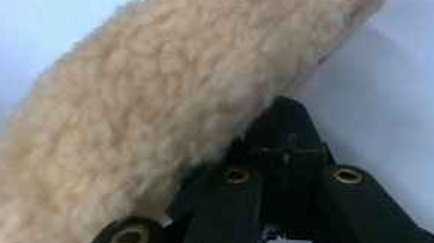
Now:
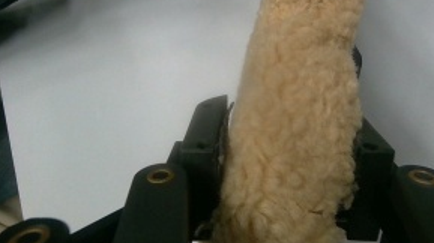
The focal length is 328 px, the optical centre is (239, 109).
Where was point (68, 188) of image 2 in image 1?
out of view
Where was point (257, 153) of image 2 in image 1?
moved
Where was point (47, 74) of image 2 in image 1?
out of view
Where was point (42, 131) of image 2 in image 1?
out of view
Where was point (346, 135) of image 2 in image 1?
moved
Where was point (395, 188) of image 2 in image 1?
on the gripper
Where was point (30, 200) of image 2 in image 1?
out of view
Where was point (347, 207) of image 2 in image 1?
on the gripper
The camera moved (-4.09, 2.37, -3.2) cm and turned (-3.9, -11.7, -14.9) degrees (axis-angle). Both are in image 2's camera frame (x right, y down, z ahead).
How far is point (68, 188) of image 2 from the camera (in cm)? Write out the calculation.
Match in image 1: out of view, so can't triangulate
Depth ~ 21.1 cm
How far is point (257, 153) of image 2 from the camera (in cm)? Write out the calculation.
Match in image 1: it moved, so can't triangulate
Depth ~ 7.7 cm
